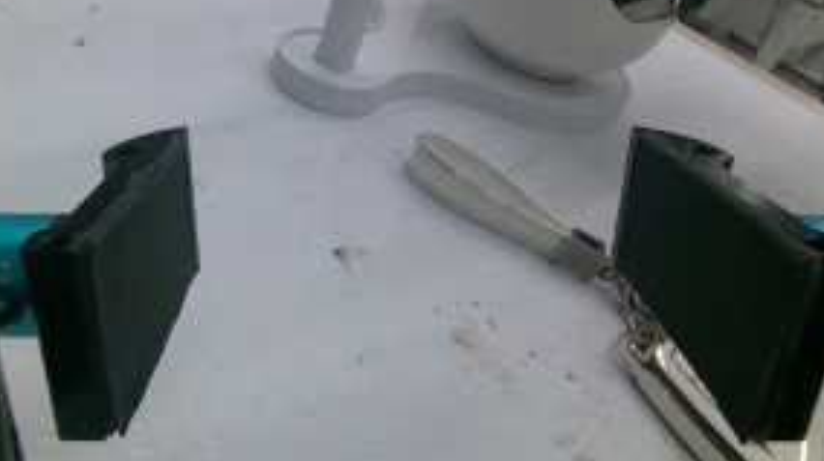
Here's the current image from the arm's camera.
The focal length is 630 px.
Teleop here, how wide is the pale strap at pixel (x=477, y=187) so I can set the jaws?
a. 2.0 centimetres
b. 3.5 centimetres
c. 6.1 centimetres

a

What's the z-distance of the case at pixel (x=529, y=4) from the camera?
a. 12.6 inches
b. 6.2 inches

a

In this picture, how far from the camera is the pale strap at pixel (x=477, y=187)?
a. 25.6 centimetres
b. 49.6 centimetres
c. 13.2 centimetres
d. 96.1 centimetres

a

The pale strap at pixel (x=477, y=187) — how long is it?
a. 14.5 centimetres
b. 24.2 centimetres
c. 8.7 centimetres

c

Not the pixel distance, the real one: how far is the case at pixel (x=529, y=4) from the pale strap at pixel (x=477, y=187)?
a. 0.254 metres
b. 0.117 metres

b

